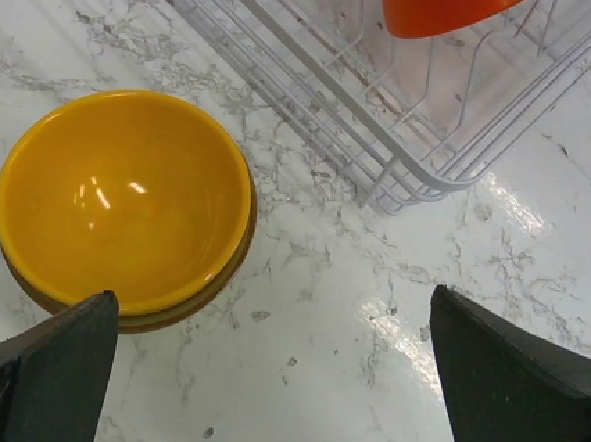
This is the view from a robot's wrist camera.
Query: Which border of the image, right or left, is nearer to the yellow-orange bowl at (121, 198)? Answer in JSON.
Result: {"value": "left"}
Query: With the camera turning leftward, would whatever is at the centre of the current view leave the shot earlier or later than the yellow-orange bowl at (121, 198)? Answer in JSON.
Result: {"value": "earlier"}
